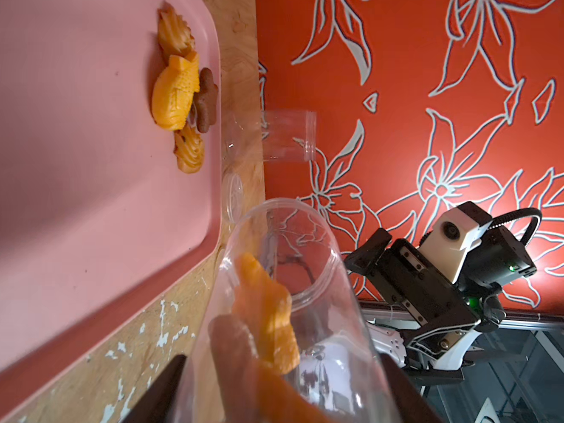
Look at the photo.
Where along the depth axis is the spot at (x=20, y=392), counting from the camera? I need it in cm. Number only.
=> 10.3
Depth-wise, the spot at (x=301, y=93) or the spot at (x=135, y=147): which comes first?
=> spot at (x=135, y=147)
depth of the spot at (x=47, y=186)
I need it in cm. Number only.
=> 11.9
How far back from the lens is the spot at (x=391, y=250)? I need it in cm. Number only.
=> 40.8
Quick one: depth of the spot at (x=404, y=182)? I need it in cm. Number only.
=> 74.0
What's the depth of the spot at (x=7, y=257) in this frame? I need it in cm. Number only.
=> 10.4
